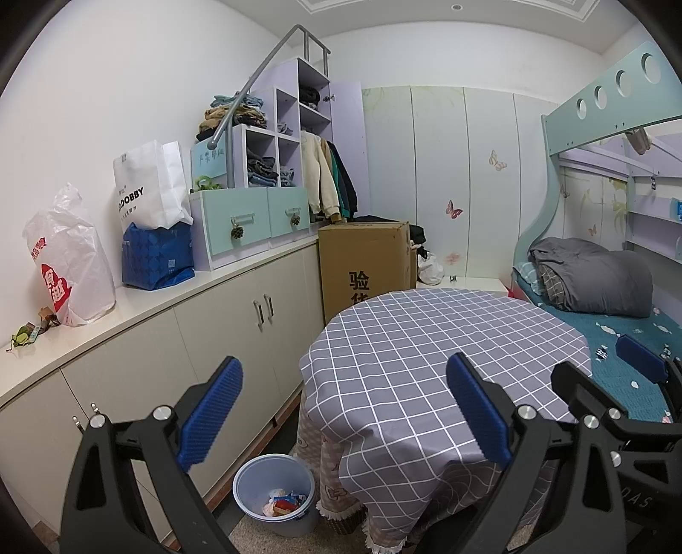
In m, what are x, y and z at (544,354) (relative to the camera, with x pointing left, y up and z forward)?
(-0.372, -0.129, 0.367)

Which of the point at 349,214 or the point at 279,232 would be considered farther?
the point at 349,214

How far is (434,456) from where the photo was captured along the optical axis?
23.9 cm

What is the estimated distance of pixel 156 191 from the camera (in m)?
0.643

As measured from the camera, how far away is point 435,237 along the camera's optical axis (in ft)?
5.994

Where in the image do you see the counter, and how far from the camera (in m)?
[141,307], 0.557 m

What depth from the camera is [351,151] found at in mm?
1757

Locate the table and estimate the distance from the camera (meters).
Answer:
[426, 362], 0.411 meters

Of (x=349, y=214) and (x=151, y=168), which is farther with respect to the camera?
(x=349, y=214)

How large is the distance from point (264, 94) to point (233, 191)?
2.190ft

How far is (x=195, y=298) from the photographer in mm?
692

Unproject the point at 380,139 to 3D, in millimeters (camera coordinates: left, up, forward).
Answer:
(-280, 1080, 1723)

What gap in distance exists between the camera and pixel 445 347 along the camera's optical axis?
1.476 feet

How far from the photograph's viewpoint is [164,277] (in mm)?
727

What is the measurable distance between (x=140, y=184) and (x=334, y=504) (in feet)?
3.419

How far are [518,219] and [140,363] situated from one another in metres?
2.180

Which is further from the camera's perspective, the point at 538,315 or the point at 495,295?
the point at 495,295

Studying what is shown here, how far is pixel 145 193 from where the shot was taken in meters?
0.635

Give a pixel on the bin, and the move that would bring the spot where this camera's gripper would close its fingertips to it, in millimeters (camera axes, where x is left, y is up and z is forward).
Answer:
(275,494), offset (243, -722, 563)

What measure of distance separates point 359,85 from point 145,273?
6.162 feet
